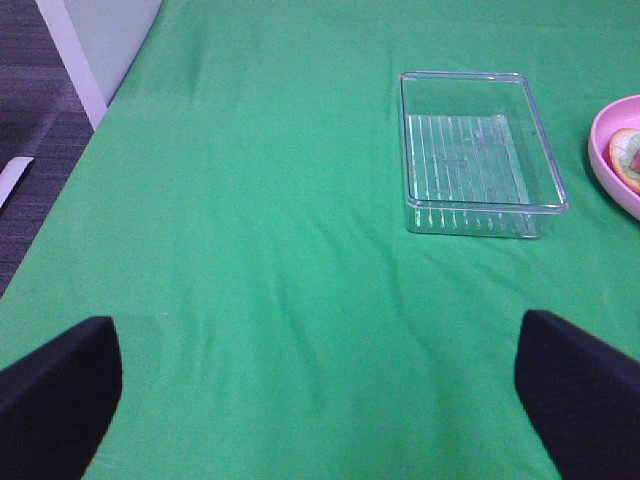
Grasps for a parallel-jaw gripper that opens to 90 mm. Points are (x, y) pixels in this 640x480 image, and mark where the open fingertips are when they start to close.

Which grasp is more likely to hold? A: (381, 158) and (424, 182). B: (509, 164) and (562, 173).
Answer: B

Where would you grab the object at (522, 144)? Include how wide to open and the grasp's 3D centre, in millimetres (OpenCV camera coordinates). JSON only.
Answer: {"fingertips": [[499, 148], [554, 142]], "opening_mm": 57, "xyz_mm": [209, -72, 496]}

